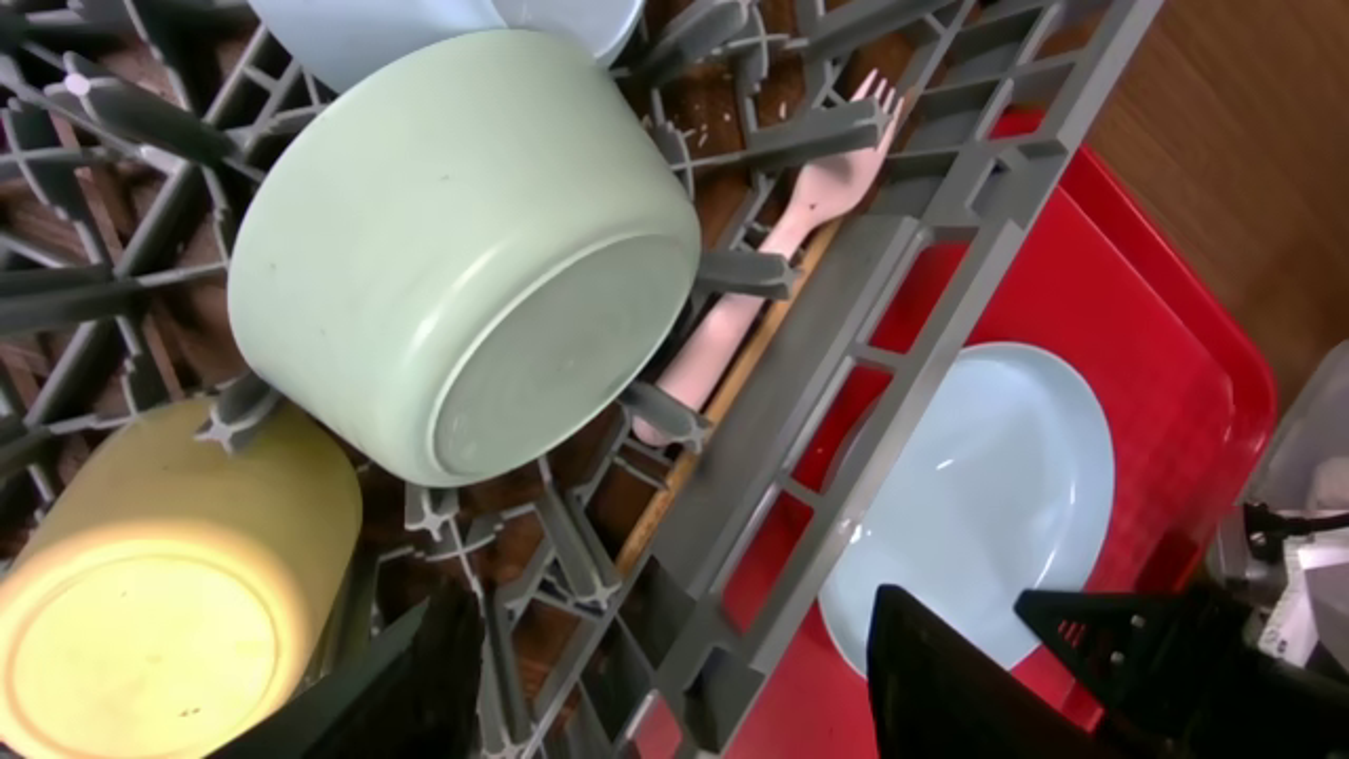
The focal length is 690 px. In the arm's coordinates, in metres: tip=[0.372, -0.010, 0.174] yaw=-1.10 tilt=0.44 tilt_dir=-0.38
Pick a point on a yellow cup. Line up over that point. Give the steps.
Yellow cup: pixel (171, 582)
Spot straight below the gripper: (548, 441)
Error right in the image: about -0.080 m
Error up in the image: about -0.013 m
Image right, in the arm's axes = (cos(yaw), sin(yaw)) = (cos(-1.10), sin(-1.10)) = (0.454, -0.891)
Image up, in the arm's axes = (-sin(yaw), cos(yaw)) = (0.891, 0.454)
Move = error right * image right + error up * image up = -0.080 * (0.454, -0.891) + (-0.013) * (0.891, 0.454) = (-0.048, 0.065) m
New position = tip + move = (0.372, -0.010) + (-0.048, 0.065) = (0.324, 0.055) m
Length of the move = sqrt((-0.048)^2 + 0.065^2) = 0.081 m
Lined up to begin with (within 0.02 m)? 0.081 >= 0.02, so no
